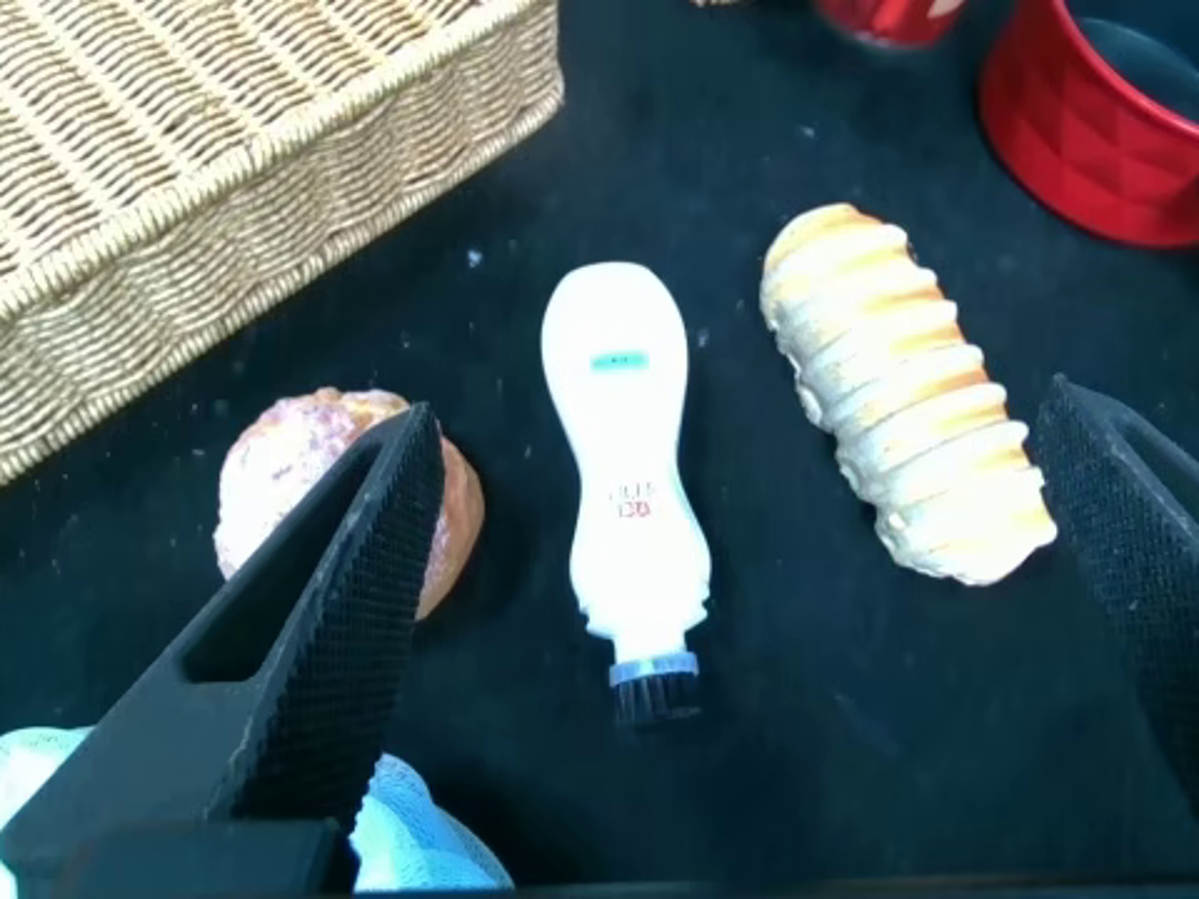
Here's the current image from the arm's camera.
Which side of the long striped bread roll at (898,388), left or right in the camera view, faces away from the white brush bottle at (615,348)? right
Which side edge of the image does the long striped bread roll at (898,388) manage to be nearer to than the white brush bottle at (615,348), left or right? right
